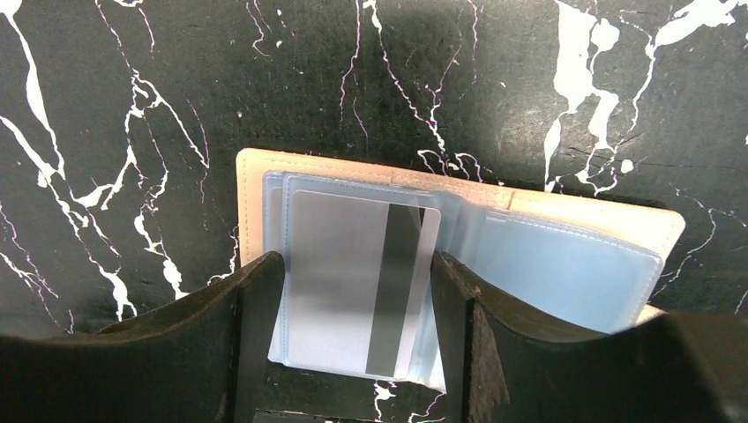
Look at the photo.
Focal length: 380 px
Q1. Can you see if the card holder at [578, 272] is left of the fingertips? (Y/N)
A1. N

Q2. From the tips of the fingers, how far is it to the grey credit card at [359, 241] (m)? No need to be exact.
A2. 0.01 m

